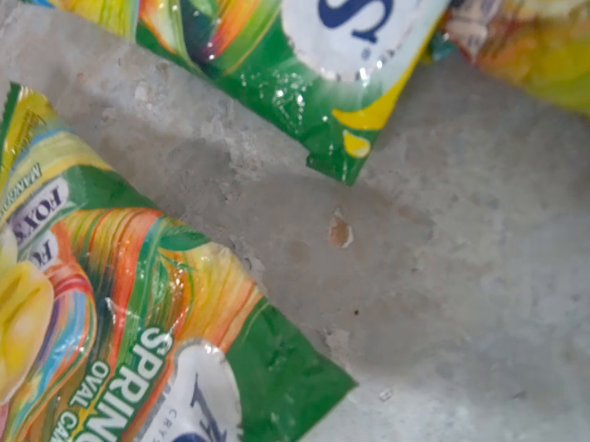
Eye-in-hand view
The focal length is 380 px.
<question>Between the spot at x=506, y=102 and the spot at x=67, y=393, which is further from where the shot was taken?</question>
<answer>The spot at x=506, y=102.</answer>
<question>Which has the larger depth value, the spot at x=78, y=298 or the spot at x=471, y=260?</question>
<answer>The spot at x=471, y=260.</answer>
<question>Which one is closer to the lens, the spot at x=112, y=42 or the spot at x=52, y=139, in this image?</question>
<answer>The spot at x=52, y=139.</answer>
<question>Tell me the distance from the camera to the spot at x=302, y=58. I need it in m.</question>
<answer>About 0.11 m.</answer>
<question>I'd like to know the distance between the spot at x=52, y=139 and the spot at x=302, y=58. I need it in m.</question>
<answer>About 0.09 m.</answer>
<question>how far away is the spot at x=112, y=42 from the spot at x=78, y=298
I need it in m.</question>
<answer>About 0.10 m.</answer>
